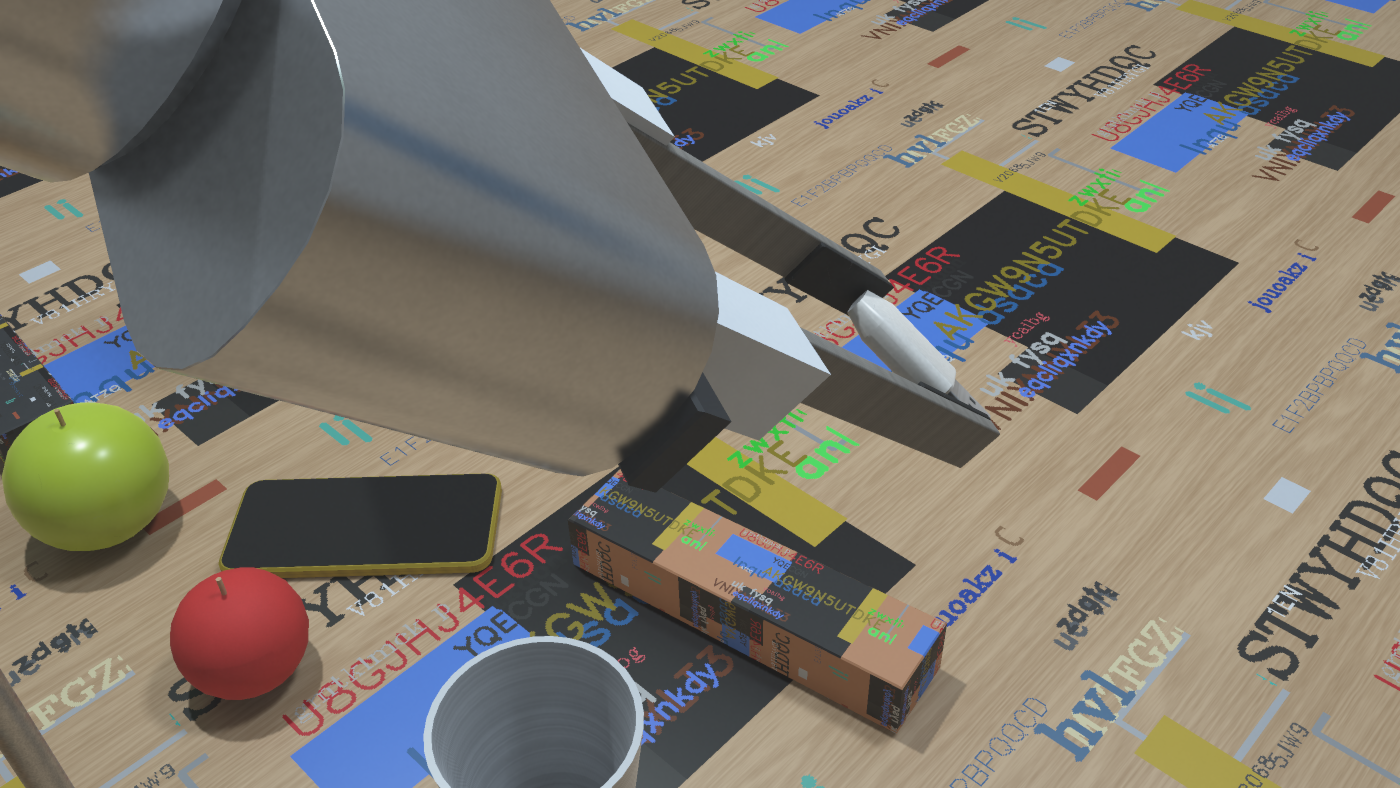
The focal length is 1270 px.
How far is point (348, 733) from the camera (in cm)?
60.1
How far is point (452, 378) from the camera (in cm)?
12.3
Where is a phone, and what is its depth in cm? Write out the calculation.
Pixel: (365, 525)
Edge pixels: (230, 530), (496, 522)
Span in pixels = √((496 - 230)² + (530 - 522)²) = 266 px
Actual span ≈ 14.5 cm
Depth = focal length · actual span / span in pixels = 1270 · 14.5 / 266 = 69.2 cm
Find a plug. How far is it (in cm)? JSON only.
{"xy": [905, 347], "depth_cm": 25.7}
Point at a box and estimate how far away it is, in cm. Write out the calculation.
Pixel: (761, 599)
Edge pixels: (581, 508), (929, 682)
Span in pixels = √((929 - 581)² + (682 - 508)²) = 389 px
Actual span ≈ 19.6 cm
Depth = focal length · actual span / span in pixels = 1270 · 19.6 / 389 = 64.0 cm
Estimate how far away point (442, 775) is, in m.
0.48
